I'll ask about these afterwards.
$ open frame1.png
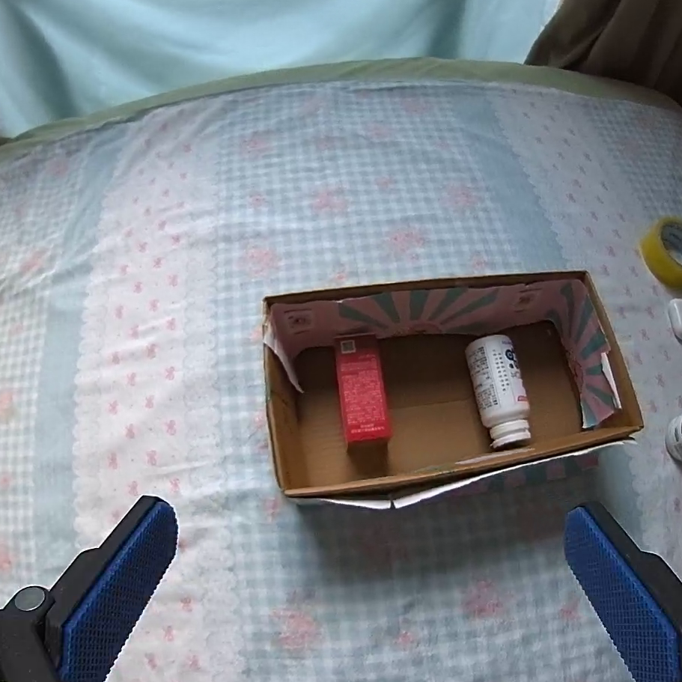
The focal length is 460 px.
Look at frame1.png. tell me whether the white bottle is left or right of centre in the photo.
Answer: Right
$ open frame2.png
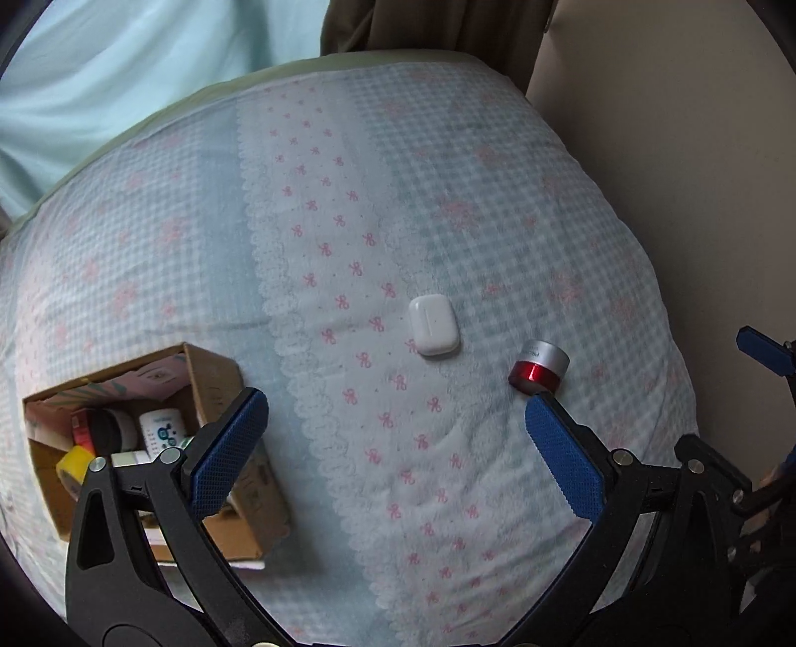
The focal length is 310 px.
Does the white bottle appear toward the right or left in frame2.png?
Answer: Left
